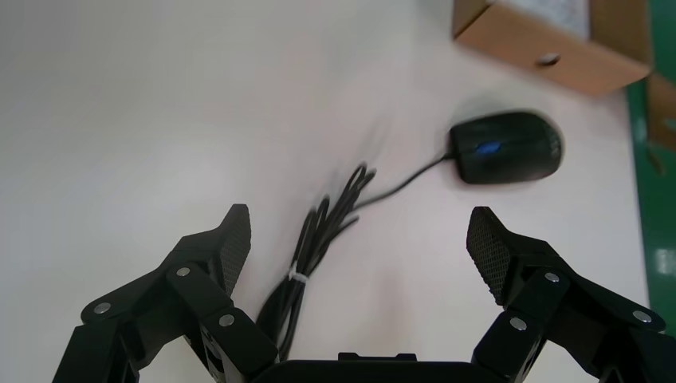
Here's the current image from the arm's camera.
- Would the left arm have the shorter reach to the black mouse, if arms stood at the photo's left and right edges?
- no
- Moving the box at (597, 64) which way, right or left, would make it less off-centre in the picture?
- left
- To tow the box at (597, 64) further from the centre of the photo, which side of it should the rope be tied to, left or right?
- right
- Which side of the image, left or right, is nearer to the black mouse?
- right
